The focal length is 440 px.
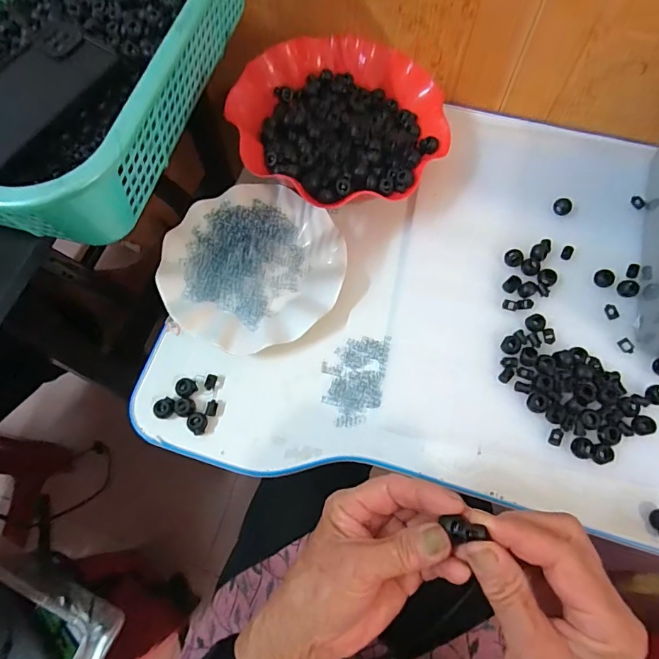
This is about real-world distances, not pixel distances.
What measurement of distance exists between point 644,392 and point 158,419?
439 mm

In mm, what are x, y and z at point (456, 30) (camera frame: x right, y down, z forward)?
(137, -321, 476)

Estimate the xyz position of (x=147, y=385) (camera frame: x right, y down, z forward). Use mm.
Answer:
(-174, 54, 423)

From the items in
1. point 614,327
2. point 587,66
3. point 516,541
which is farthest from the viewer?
point 587,66

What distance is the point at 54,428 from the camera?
42.79 inches

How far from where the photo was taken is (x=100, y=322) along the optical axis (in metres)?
0.856

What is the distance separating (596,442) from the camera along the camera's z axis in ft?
1.236

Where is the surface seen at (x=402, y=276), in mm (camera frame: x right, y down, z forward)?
(75, -54, 456)

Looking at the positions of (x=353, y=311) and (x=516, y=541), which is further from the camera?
(x=353, y=311)

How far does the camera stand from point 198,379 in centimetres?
41.4

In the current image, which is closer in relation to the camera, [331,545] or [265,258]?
[331,545]

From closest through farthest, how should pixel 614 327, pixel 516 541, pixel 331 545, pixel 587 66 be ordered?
pixel 516 541
pixel 331 545
pixel 614 327
pixel 587 66

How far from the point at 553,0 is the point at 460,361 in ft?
1.184

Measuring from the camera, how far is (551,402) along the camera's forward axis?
0.389 metres

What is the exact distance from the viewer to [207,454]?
396 millimetres

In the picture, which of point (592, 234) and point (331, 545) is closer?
point (331, 545)

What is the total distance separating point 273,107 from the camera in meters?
0.503

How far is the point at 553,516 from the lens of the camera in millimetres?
258

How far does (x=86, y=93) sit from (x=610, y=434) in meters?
0.543

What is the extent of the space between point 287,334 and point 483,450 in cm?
20.5

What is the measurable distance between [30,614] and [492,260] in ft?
2.469

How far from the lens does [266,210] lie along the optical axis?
1.542ft

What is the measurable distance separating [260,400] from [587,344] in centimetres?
30.9
